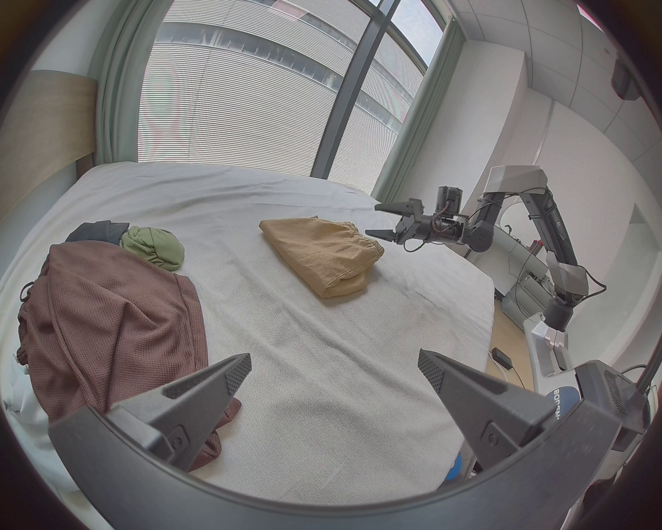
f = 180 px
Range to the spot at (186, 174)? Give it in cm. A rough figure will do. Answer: 59 centimeters
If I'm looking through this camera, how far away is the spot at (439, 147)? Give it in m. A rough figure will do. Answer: 1.61 meters
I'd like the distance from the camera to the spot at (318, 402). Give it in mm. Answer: 180 millimeters
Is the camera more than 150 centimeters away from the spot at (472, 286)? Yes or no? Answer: no
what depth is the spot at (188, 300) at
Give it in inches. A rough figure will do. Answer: 8 inches
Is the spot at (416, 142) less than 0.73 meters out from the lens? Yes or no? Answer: no
